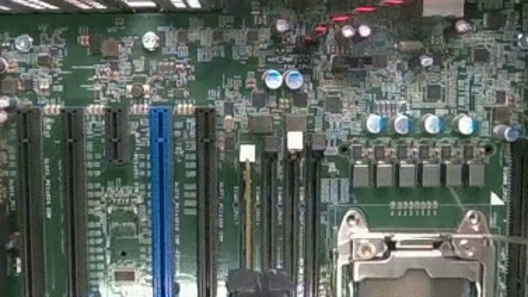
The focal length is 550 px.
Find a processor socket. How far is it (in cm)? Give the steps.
Pixel: (416, 282)
Edge pixels: (335, 282), (495, 284)
Span in pixels = √((495 - 335)² + (284 - 282)²) = 160 px
Actual span ≈ 7.5 cm
Distance from the camera = focal length · actual span / span in pixels = 550 · 7.5 / 160 = 25.8 cm
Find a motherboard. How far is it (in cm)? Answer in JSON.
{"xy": [164, 152], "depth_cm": 24.6}
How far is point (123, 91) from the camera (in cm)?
25.5
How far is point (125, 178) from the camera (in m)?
0.257
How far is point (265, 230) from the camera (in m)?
0.256
